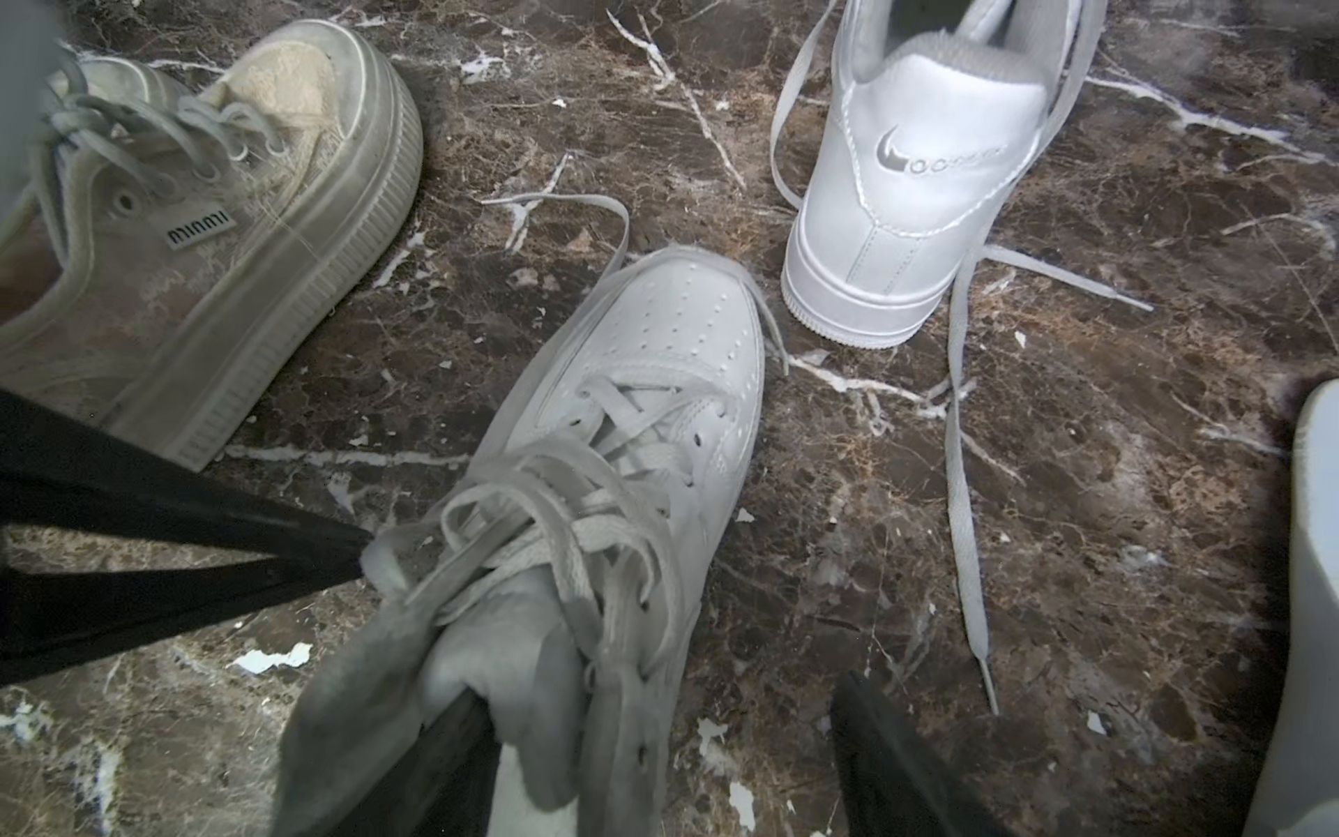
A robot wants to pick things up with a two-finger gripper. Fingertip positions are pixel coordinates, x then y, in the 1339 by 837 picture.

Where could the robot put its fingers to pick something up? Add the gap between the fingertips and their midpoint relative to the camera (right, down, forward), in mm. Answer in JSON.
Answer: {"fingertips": [[761, 111], [809, 124]], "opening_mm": 29, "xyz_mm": [72, -170, 275]}

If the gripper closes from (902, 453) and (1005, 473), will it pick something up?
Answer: Yes

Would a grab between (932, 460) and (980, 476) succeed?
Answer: Yes

